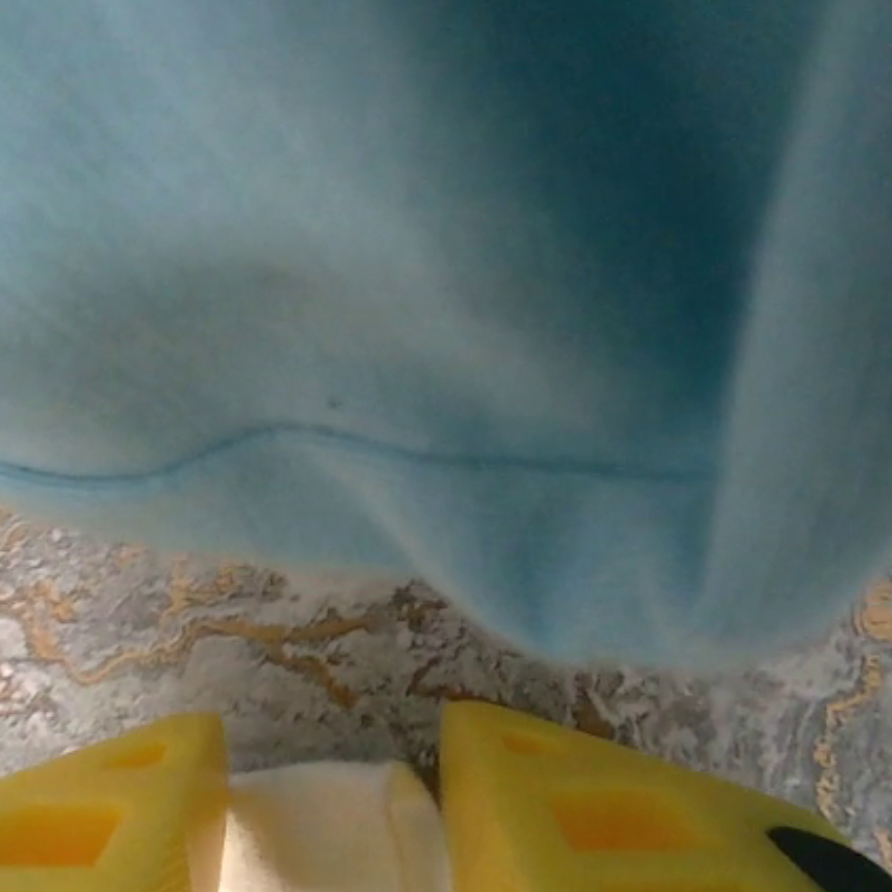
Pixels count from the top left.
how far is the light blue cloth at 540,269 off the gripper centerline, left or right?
2.1cm to the right
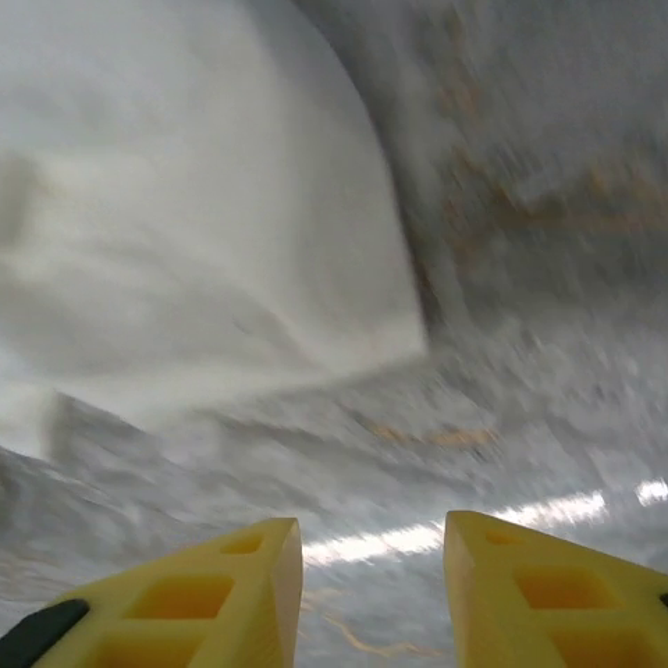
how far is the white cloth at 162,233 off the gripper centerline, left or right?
5.9cm to the left
